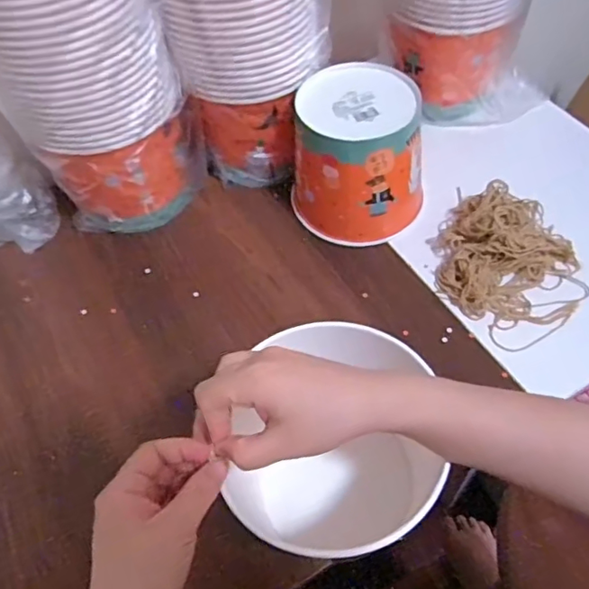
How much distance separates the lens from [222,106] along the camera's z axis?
596 millimetres

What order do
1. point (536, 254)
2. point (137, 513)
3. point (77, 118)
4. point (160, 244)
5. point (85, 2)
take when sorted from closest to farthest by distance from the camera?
1. point (137, 513)
2. point (85, 2)
3. point (77, 118)
4. point (536, 254)
5. point (160, 244)

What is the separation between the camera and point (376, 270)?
23.93 inches

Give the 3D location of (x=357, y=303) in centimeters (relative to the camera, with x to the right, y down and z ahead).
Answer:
(7.1, 1.2, 57.8)

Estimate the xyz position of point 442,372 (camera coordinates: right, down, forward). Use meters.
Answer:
(0.151, 0.081, 0.527)

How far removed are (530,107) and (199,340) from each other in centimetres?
56.6

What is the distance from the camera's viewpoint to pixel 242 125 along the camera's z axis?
0.614 metres

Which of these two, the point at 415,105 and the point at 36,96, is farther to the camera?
the point at 415,105

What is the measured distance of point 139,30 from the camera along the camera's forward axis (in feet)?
1.653

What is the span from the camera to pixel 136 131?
549mm

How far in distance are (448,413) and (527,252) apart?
337 mm

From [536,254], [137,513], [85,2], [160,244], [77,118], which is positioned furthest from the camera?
[160,244]

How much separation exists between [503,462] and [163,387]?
13.58 inches

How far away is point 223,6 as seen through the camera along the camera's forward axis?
1.685 ft

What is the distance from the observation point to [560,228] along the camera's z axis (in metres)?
0.867

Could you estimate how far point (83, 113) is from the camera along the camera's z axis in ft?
1.698

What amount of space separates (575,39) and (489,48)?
653 millimetres

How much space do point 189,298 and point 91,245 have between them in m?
0.147

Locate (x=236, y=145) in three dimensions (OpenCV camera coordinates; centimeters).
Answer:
(-6.4, -17.1, 64.8)

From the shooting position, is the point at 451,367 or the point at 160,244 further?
the point at 160,244

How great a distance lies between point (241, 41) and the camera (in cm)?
54.0

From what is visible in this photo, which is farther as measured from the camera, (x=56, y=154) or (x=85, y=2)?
(x=56, y=154)

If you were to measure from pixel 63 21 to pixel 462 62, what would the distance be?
1.429 ft
